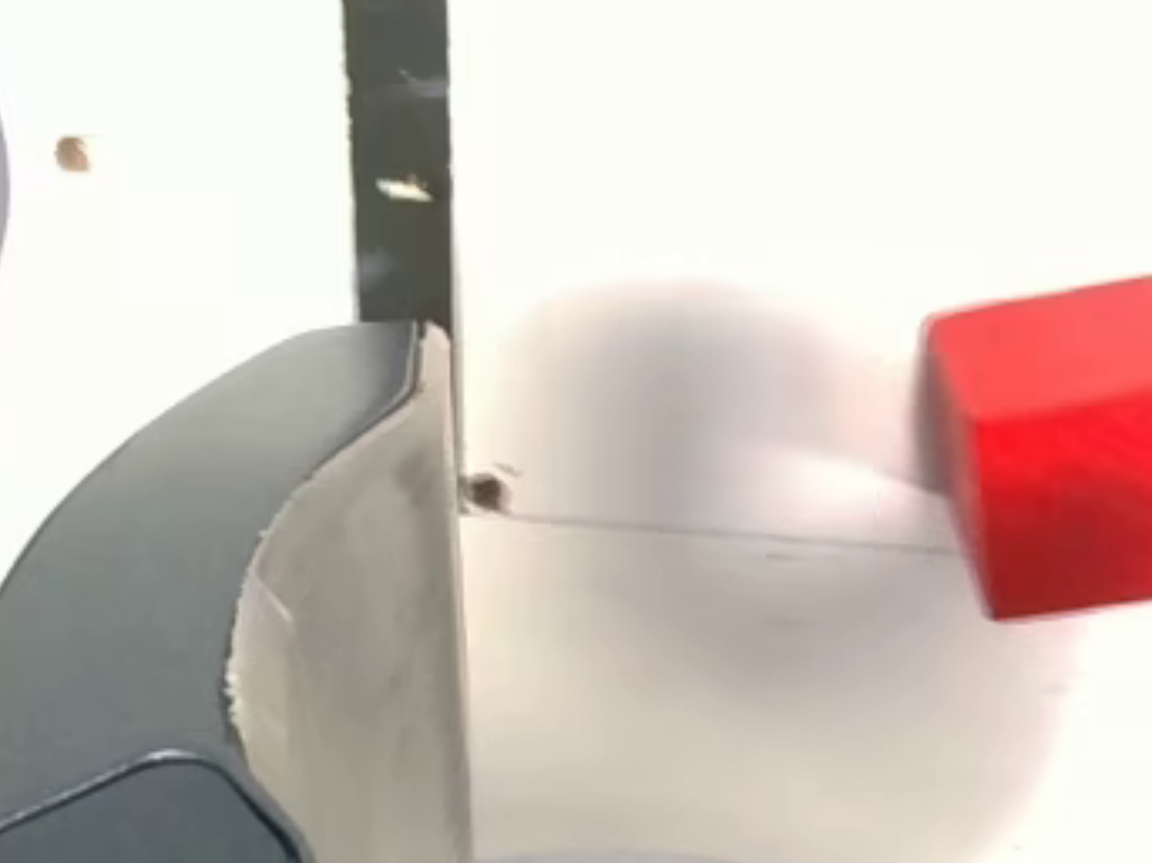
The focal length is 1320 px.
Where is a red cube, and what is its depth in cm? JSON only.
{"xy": [1089, 407], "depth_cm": 19.8}
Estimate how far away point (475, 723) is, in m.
0.30
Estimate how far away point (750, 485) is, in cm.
25.8
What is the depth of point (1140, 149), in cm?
21.5
